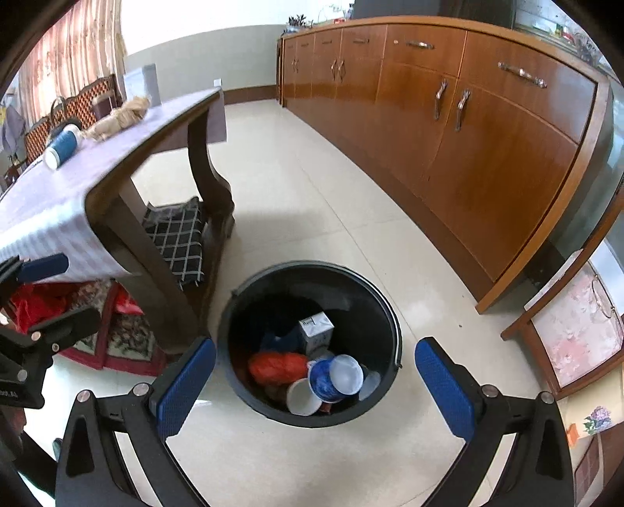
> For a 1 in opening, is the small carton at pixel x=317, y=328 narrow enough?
no
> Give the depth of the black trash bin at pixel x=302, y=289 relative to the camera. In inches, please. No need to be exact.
16 in
